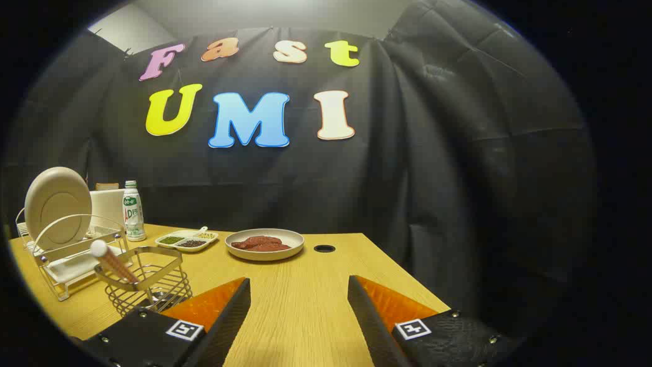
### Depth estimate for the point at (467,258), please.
567 mm

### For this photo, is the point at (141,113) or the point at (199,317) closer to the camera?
the point at (199,317)

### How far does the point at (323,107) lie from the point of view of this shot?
866 mm

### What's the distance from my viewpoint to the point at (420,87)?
793 mm

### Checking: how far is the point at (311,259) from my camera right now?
421 mm

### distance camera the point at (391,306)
92 mm

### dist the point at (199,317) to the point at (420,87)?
1075 mm

